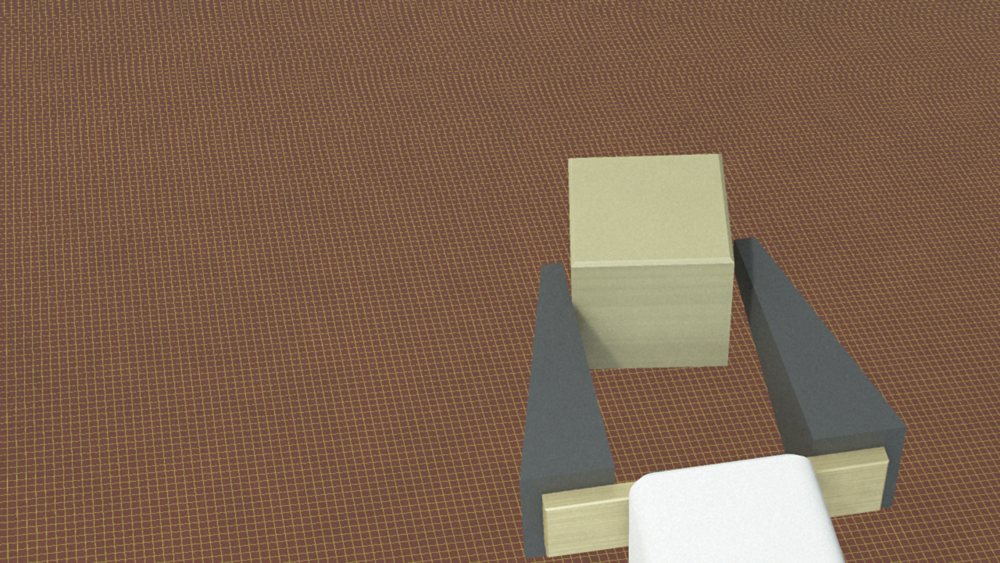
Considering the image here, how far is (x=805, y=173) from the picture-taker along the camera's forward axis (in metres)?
2.202

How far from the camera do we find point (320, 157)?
2.152 m

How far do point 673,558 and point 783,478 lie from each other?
4.0 cm

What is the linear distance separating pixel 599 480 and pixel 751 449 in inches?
53.65

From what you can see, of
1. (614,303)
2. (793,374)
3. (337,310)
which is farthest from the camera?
(337,310)

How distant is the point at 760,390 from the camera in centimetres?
189.5

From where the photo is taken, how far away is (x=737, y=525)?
463 mm

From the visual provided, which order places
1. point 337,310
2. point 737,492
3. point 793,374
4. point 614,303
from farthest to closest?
point 337,310 > point 614,303 > point 793,374 > point 737,492

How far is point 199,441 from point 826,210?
0.839 meters

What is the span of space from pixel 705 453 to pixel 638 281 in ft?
4.270

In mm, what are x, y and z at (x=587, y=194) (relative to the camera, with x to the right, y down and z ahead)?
(28, -28, 555)

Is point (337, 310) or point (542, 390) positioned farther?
point (337, 310)

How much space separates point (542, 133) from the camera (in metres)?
2.225

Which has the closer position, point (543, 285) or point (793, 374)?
point (793, 374)

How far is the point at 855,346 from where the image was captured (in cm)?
196.0

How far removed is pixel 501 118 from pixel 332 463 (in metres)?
0.642

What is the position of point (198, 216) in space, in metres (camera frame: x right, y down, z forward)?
(-0.356, -0.077, 2.049)

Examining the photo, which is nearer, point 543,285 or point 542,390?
point 542,390

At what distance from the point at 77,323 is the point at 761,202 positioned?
835mm

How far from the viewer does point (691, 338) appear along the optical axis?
1.827 ft

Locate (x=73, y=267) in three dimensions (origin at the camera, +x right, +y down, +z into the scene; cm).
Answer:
(-48.2, -1.5, 196.4)

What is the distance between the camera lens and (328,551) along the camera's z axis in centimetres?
168.0

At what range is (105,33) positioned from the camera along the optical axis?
2.324 m
